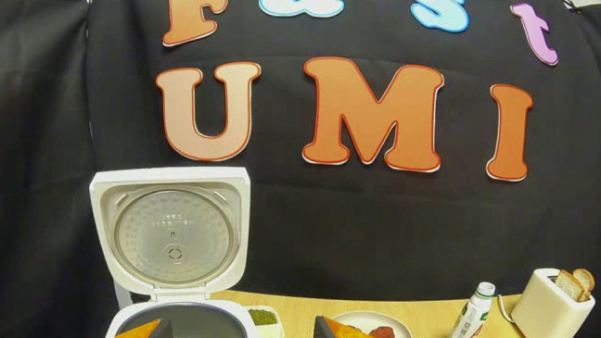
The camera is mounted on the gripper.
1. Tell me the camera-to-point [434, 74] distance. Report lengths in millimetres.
653
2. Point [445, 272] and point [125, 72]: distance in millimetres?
1172
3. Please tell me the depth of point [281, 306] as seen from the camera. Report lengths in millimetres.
677
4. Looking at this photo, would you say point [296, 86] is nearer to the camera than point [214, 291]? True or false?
False.
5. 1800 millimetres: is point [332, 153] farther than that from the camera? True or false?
False.
